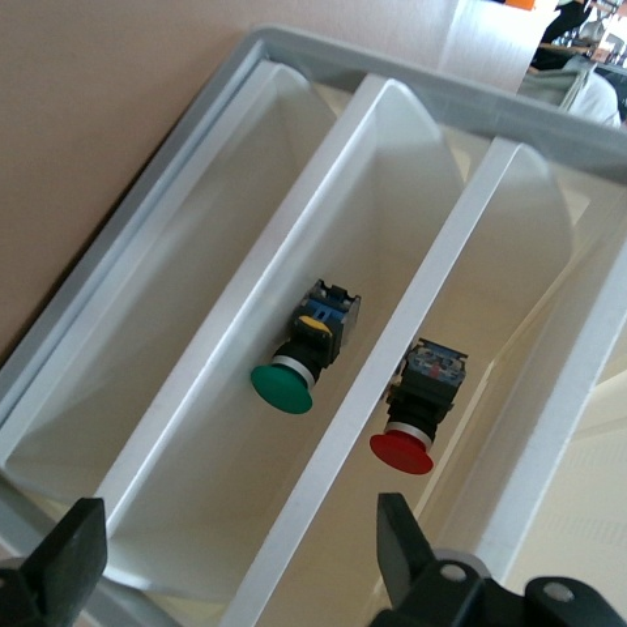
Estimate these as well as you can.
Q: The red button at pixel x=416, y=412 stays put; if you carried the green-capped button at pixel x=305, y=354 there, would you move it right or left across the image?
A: right
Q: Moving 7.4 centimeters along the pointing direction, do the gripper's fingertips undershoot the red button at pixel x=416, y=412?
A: yes
